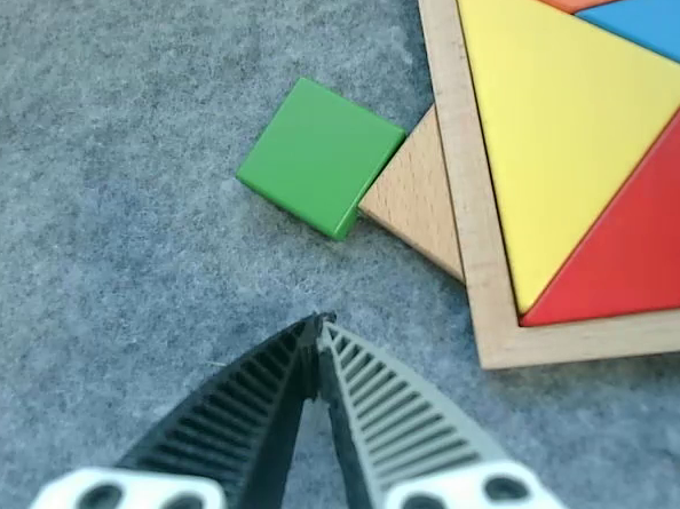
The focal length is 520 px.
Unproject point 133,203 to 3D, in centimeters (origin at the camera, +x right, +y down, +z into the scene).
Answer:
(-6.8, -1.7, 17.1)

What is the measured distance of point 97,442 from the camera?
159 millimetres

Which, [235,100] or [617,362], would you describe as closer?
[617,362]

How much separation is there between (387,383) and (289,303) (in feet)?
0.185

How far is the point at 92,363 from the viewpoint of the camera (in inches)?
6.46

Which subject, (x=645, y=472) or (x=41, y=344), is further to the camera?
(x=41, y=344)

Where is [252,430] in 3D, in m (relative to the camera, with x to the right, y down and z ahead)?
(-0.016, 0.032, 0.093)

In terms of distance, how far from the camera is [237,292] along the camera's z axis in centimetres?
15.6

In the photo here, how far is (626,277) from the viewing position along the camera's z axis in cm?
12.0

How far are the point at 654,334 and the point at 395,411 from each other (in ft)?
0.214

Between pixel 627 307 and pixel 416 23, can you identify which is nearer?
pixel 627 307

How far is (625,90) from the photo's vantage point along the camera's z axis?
12.7 cm

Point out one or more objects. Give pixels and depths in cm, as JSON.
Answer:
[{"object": "bare-wood triangle", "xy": [421, 197], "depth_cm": 13.8}, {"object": "green square", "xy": [324, 156], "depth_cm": 14.5}]

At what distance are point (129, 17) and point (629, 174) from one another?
0.558ft

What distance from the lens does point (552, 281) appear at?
0.407ft

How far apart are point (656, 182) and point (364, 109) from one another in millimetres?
75

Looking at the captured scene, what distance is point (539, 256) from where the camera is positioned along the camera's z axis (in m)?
0.126

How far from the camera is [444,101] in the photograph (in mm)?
141
